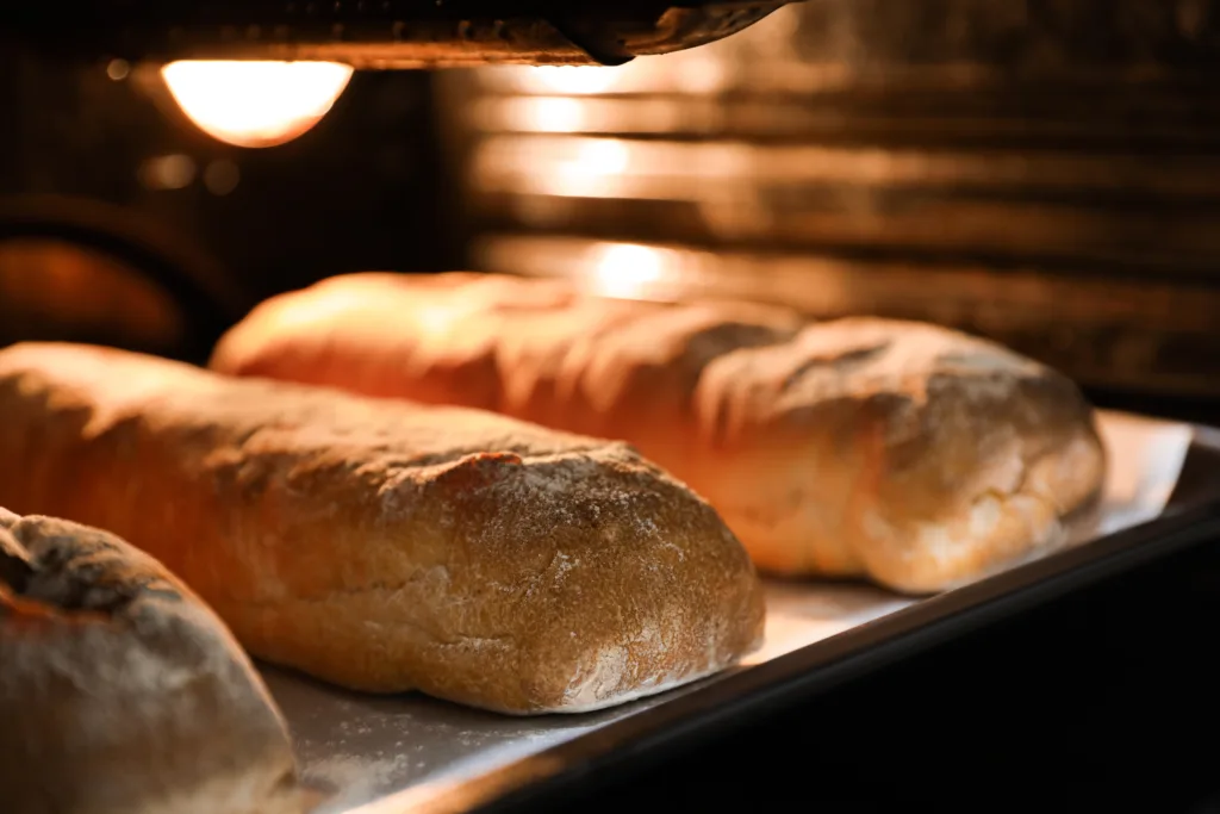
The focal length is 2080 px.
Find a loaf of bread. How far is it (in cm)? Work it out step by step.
Pixel: (729, 412)
Edges: (260, 309), (1096, 492)
Apparent span = √((1096 − 260)² + (492 − 309)²) = 856 px
Actual span ≈ 25.6 cm
Depth = focal length × actual span ÷ apparent span = 2080 × 25.6 ÷ 856 = 62.2 cm
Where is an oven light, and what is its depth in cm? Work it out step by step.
Pixel: (254, 98)
Edges: (173, 98), (337, 98)
Apparent span = 337 − 173 = 164 px
Actual span ≈ 4.8 cm
Depth = focal length × actual span ÷ apparent span = 2080 × 4.8 ÷ 164 = 60.9 cm
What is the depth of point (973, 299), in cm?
77.2
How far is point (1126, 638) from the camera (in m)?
0.559
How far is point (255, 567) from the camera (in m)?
0.536
